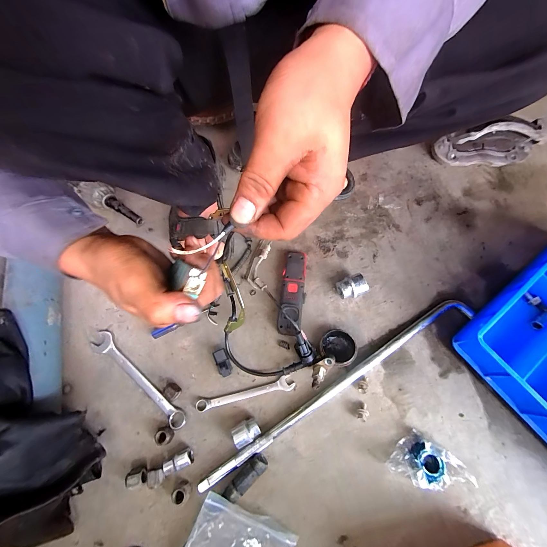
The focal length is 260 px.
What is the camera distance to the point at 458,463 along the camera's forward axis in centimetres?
34.3

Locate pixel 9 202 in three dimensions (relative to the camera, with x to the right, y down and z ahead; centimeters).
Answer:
(-22.0, -5.9, 21.4)

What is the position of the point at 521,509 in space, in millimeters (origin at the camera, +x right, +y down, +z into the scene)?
(330, 314, 341)

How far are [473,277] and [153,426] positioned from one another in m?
0.598

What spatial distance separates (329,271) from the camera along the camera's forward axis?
1.608 ft

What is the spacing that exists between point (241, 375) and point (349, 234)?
1.095 feet

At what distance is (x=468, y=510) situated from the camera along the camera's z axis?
1.132 ft

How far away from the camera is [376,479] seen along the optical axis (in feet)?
1.188

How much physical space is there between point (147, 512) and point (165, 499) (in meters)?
0.026

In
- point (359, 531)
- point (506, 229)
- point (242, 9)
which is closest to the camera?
point (242, 9)

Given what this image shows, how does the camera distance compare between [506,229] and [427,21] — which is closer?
[427,21]

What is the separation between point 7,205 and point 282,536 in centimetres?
47.9

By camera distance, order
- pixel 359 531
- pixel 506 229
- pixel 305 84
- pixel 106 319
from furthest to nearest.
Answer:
1. pixel 506 229
2. pixel 106 319
3. pixel 359 531
4. pixel 305 84

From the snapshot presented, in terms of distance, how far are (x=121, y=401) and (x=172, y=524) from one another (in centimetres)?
18.3

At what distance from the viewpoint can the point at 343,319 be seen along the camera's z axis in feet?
1.478

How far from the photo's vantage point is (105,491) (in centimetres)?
36.2

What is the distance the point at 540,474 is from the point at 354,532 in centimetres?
27.2

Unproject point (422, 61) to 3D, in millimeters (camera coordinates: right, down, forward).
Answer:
(108, -153, 185)

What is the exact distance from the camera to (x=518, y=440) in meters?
0.371

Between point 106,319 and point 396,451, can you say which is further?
point 106,319

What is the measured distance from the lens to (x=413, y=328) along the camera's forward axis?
16.82 inches

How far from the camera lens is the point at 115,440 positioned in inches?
15.10

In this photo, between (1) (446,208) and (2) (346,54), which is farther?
(1) (446,208)
